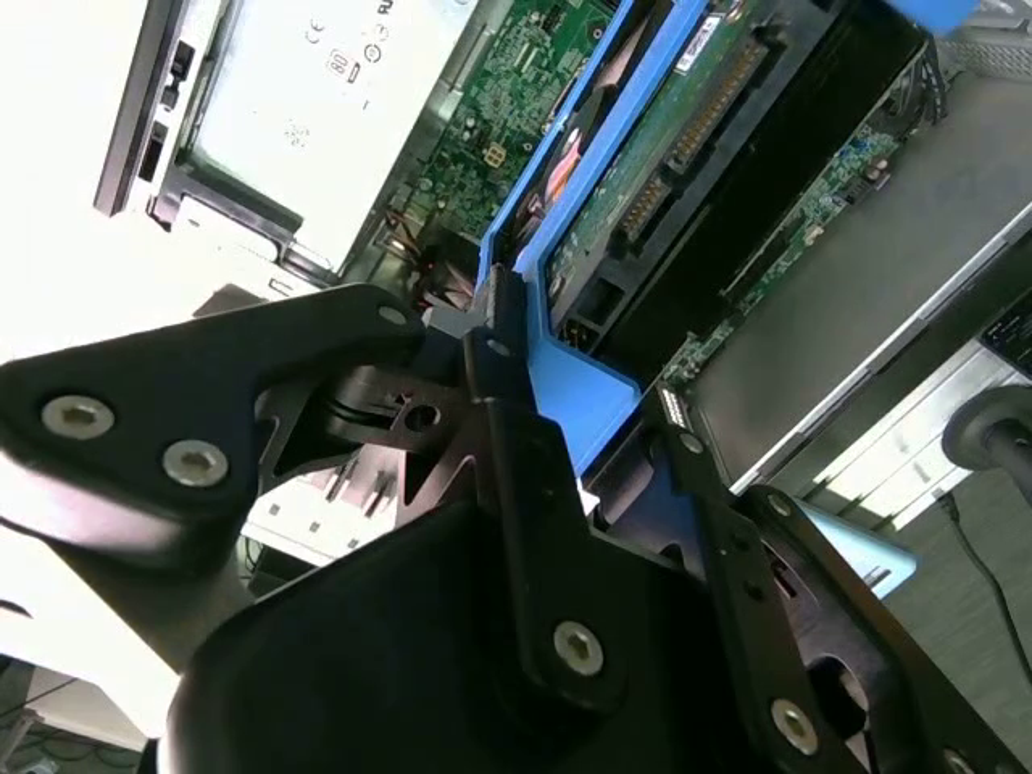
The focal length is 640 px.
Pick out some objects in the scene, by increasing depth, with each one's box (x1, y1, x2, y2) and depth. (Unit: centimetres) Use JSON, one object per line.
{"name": "green circuit board", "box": [547, 0, 766, 303], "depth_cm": 11.2}
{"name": "green circuit board", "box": [403, 0, 611, 240], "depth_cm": 38.9}
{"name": "green circuit board", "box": [666, 124, 900, 385], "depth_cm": 39.8}

